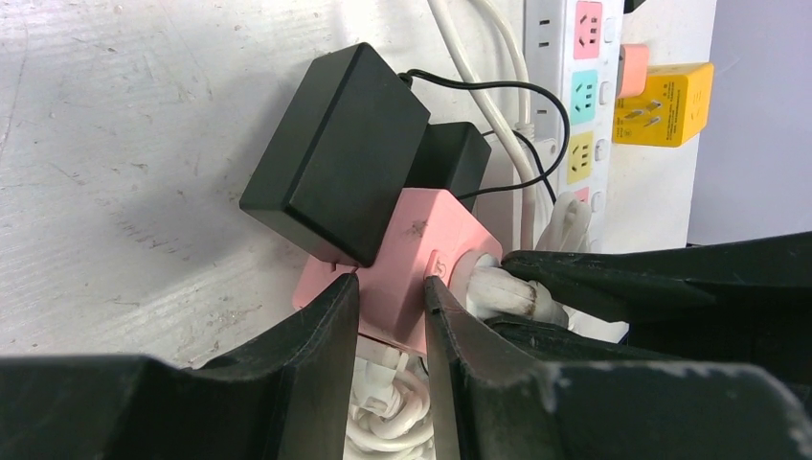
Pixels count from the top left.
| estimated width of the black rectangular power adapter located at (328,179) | 5.0 centimeters |
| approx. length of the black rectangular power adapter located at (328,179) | 7.4 centimeters |
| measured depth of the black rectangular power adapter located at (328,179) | 13.7 centimeters |
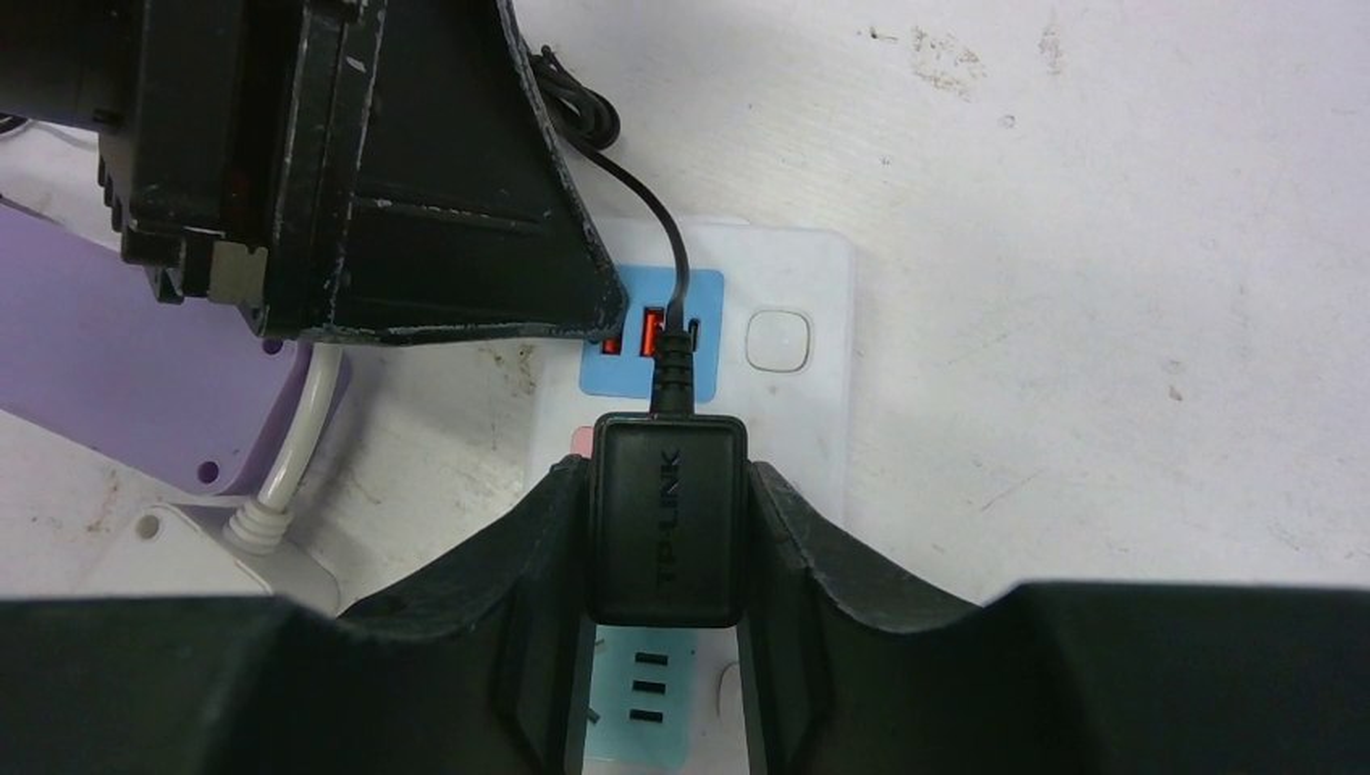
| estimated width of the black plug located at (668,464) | 2.5 centimeters |
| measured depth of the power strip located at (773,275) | 17.2 centimeters |
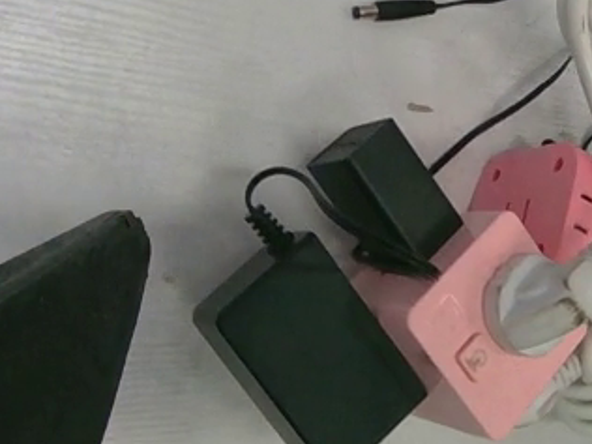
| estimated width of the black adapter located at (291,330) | 4.7 centimeters |
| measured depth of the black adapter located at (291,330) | 26.1 centimeters |
